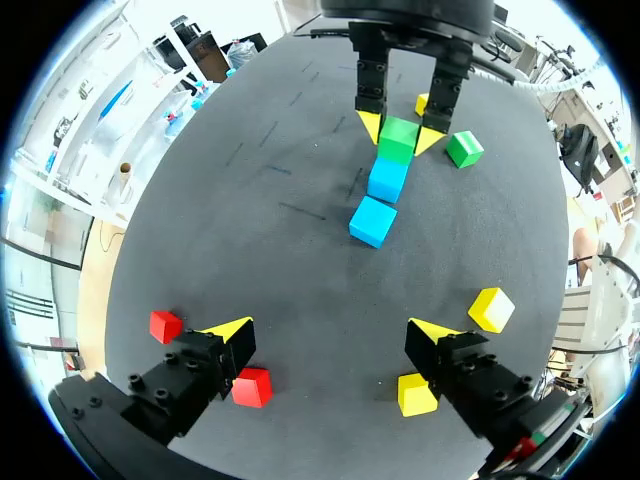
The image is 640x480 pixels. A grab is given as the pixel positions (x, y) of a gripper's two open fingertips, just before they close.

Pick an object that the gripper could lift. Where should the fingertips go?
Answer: [[345, 214], [397, 240]]

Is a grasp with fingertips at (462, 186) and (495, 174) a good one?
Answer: No

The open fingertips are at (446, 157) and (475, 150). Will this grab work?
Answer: Yes

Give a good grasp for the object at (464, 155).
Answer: [[442, 131], [477, 180]]

